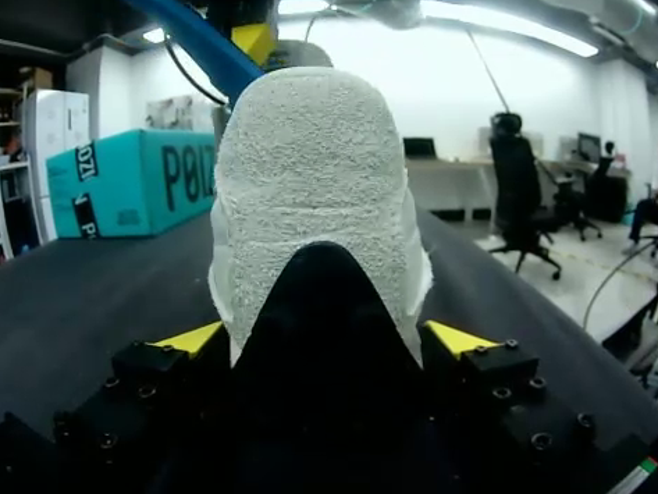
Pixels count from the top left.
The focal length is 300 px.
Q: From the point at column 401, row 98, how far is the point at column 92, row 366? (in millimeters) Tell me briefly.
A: About 3299 mm apart.
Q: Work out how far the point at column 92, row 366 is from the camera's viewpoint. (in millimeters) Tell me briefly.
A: Around 116 mm.
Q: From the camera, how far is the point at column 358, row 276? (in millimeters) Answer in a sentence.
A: I'd estimate 83 mm.
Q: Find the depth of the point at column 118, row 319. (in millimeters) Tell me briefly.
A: About 167 mm.
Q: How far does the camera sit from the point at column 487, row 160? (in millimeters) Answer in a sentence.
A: The depth is 2473 mm.
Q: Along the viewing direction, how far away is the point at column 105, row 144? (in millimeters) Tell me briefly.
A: Around 327 mm.
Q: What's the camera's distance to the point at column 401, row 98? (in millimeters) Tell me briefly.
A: Depth: 2812 mm.
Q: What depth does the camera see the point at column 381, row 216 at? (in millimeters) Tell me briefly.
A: 91 mm, roughly.
